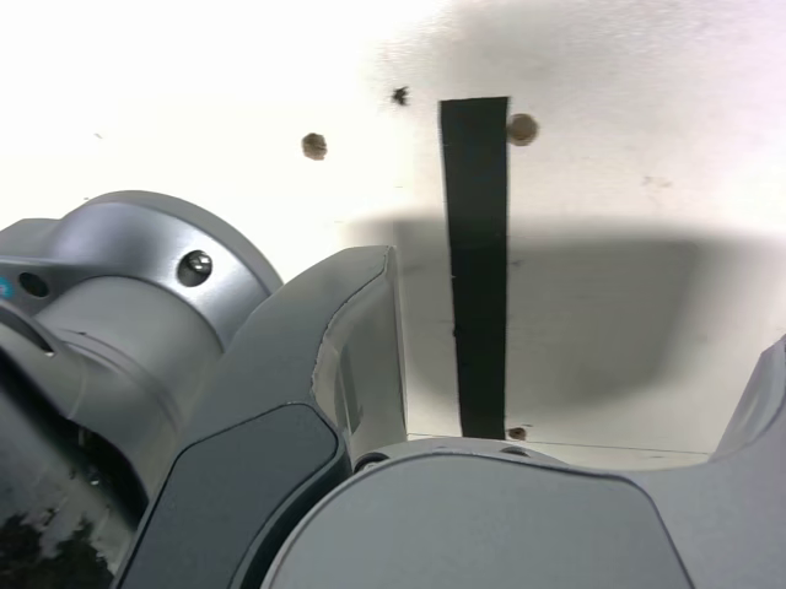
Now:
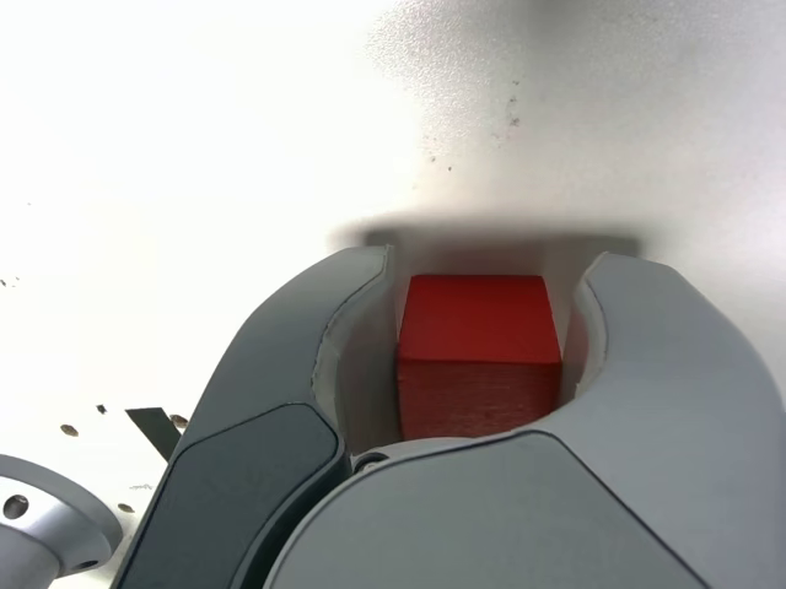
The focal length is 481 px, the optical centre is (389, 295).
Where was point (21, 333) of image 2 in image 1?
out of view
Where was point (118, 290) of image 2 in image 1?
out of view
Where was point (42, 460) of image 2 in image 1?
[233, 211]
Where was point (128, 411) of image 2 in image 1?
[442, 106]
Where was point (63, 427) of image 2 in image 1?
[307, 141]
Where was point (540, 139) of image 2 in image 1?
out of view
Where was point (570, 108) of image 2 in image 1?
out of view
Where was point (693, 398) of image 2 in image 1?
out of view
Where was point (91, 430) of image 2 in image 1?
[353, 146]
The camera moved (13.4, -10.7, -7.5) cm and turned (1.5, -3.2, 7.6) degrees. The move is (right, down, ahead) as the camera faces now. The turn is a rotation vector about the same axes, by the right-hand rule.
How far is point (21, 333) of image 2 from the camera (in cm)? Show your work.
In image 1: out of view, so can't triangulate
Depth: about 19.5 cm
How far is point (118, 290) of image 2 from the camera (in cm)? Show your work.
In image 1: out of view, so can't triangulate
Depth: about 17.3 cm
